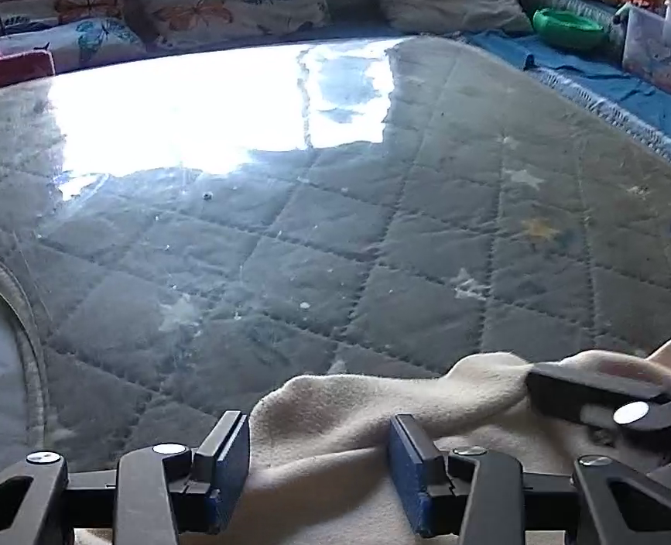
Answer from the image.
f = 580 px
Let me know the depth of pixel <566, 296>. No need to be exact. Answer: Maybe 10 in.
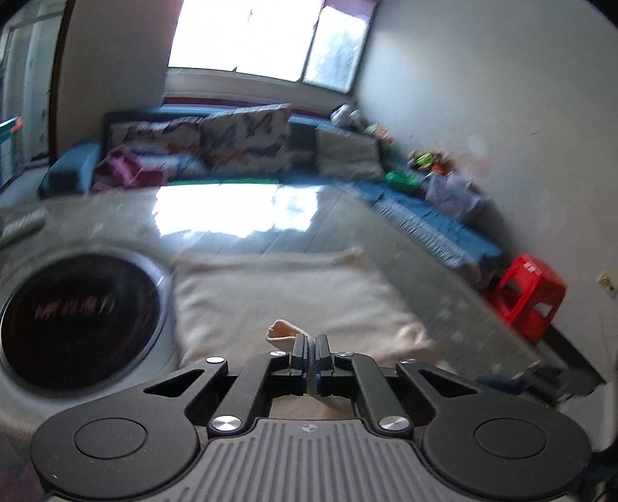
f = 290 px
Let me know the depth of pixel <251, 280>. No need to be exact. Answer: Maybe 14 in.
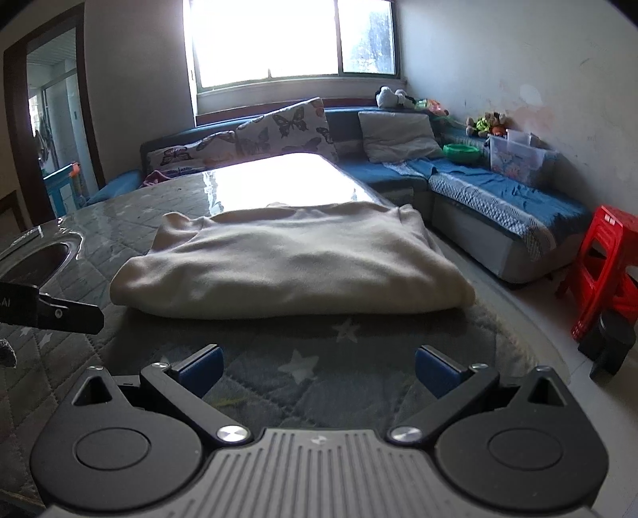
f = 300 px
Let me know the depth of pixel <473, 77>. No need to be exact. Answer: Maybe 68 in.
